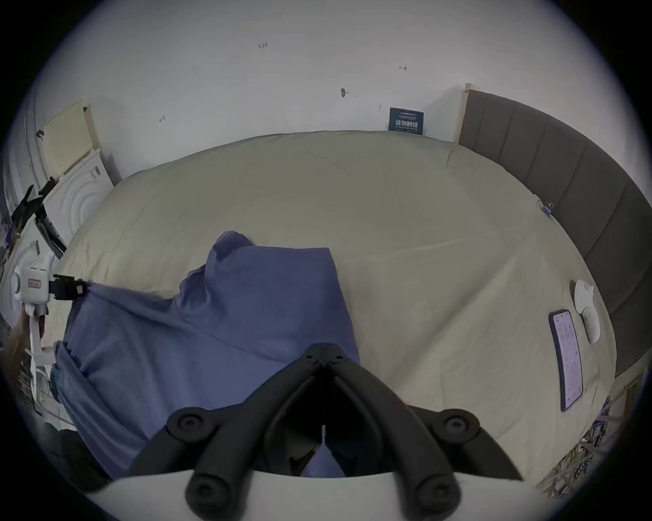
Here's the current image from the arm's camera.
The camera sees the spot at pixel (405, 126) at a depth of 741 millimeters.
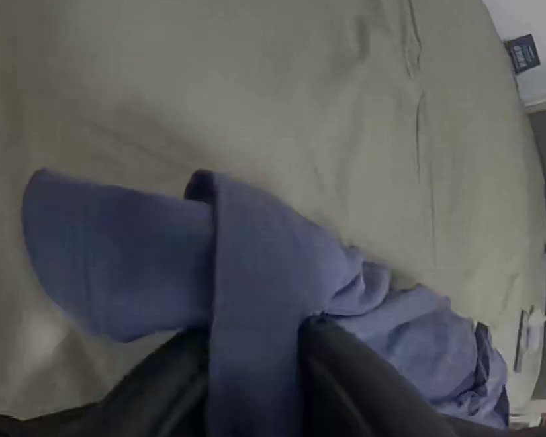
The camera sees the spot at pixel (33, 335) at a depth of 109 millimeters.
